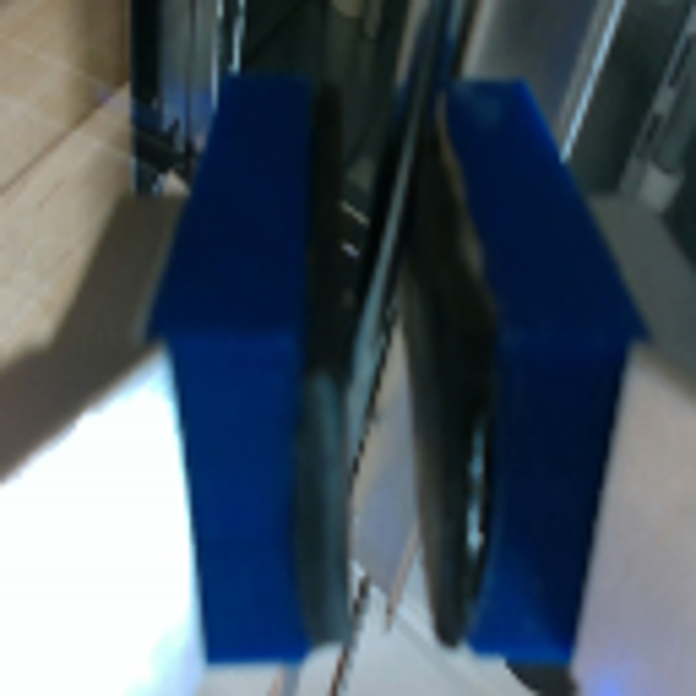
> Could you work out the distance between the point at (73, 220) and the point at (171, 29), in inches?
2.2
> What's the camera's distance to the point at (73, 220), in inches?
8.5
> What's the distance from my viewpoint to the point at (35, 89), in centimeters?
18.1
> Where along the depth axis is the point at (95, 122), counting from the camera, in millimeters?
210
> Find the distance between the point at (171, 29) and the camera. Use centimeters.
20.1
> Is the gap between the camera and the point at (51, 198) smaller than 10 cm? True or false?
False.
